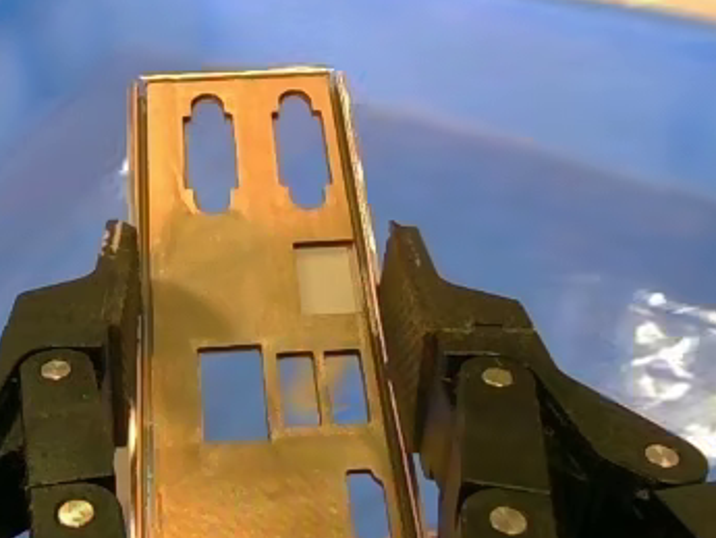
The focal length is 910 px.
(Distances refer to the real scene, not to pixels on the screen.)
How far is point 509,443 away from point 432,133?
34.0cm

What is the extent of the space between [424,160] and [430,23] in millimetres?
63

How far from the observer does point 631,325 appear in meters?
0.349

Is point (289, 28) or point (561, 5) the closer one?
point (561, 5)

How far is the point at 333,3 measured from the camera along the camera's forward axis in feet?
1.405

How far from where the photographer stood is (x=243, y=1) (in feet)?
1.485

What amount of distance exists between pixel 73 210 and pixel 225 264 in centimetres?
27.4

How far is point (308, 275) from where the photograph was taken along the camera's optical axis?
170 mm

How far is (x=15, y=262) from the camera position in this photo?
1.301 feet

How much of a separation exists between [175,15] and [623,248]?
0.260 m

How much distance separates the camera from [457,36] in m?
0.407

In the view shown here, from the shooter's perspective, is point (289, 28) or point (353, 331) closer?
point (353, 331)

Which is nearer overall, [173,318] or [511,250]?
[173,318]

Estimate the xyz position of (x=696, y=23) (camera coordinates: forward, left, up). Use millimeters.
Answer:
(351, -122, 90)

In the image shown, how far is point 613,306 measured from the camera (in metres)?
0.357

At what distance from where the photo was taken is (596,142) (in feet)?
1.317

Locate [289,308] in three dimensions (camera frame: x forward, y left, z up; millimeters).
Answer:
(165, 13, -7)
